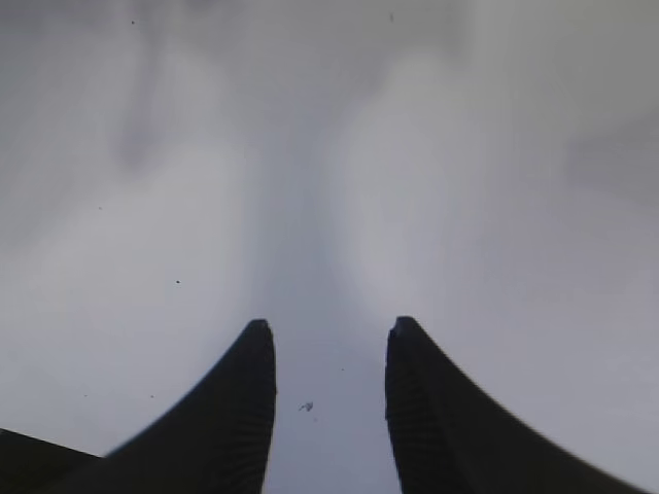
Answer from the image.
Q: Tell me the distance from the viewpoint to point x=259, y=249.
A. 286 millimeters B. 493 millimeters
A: A
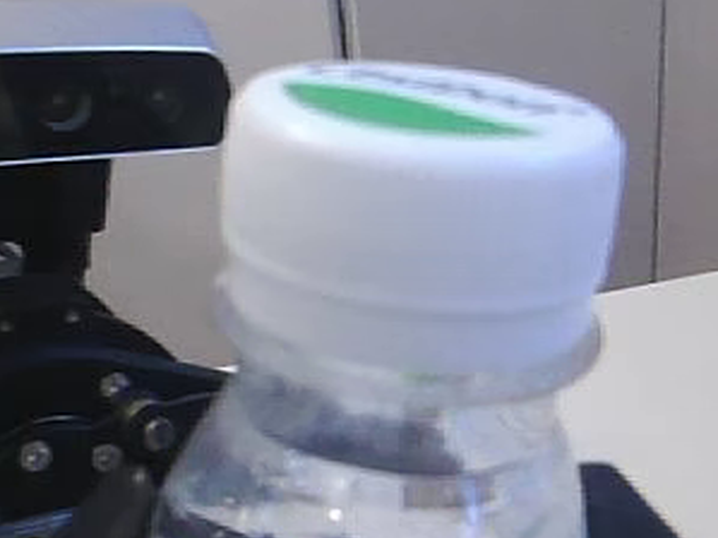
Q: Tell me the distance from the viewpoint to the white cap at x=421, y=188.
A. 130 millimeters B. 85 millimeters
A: B
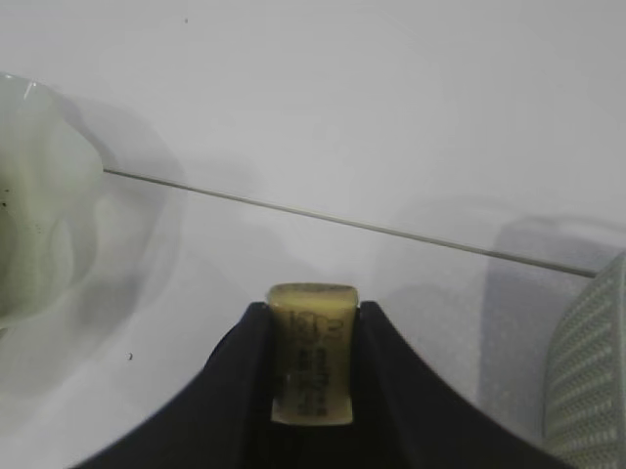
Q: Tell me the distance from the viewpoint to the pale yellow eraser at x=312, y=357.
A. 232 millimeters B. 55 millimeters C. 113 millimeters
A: C
